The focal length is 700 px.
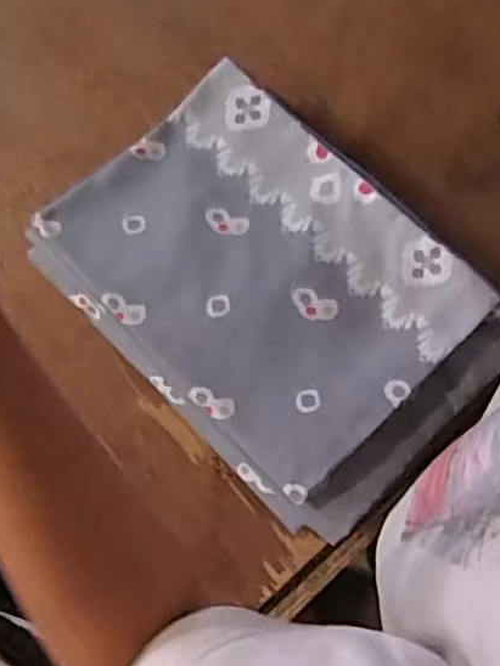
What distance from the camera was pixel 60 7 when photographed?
27.56 inches

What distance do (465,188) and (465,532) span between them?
0.47 m

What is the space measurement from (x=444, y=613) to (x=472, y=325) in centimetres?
30.9

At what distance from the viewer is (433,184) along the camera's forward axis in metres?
0.69

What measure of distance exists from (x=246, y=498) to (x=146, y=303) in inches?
7.30

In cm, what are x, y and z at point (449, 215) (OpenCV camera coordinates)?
(19.4, -11.4, 69.2)

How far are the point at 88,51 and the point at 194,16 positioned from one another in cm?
11.3

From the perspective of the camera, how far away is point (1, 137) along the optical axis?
67.4 cm

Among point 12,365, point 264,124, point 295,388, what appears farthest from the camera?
point 264,124

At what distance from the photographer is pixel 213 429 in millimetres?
563

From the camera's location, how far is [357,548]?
58.7 centimetres

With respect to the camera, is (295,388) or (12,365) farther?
(295,388)

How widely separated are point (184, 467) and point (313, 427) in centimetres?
12.4

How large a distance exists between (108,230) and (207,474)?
0.22m

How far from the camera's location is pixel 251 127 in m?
0.62

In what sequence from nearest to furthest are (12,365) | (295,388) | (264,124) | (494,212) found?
(12,365) → (295,388) → (264,124) → (494,212)

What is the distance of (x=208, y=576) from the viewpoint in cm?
57.2

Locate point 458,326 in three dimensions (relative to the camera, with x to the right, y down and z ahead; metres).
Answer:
(0.161, -0.005, 0.547)

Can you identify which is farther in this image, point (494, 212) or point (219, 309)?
point (494, 212)

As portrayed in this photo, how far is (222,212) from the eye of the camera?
603 millimetres

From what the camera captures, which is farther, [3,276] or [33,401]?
[3,276]

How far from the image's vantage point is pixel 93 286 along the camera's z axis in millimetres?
576

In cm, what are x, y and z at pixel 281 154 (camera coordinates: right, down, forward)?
(2.7, -15.2, 61.1)
